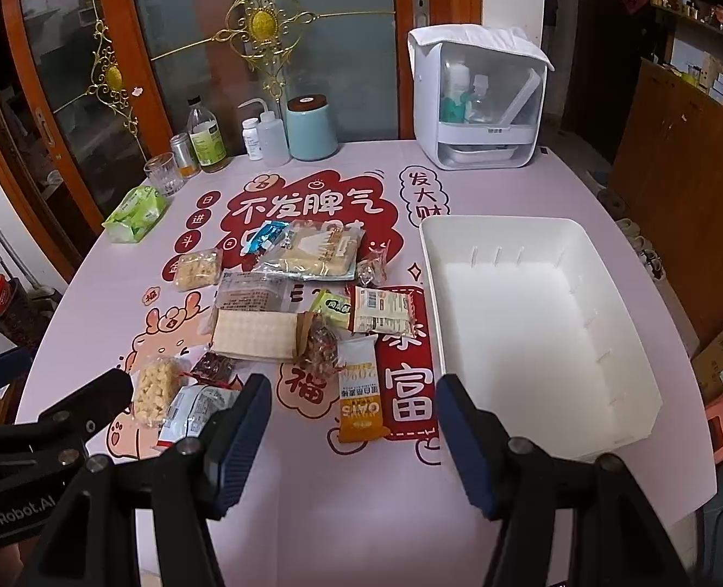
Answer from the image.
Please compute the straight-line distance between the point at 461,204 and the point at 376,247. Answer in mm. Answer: Estimated: 193 millimetres.
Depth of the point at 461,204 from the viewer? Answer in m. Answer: Roughly 0.571 metres from the viewpoint.
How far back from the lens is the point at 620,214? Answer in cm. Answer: Looks like 159.6 centimetres.
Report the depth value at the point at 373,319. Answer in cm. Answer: 39.7 centimetres, roughly.
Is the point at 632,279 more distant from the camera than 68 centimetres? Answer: no
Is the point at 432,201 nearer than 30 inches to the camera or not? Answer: yes
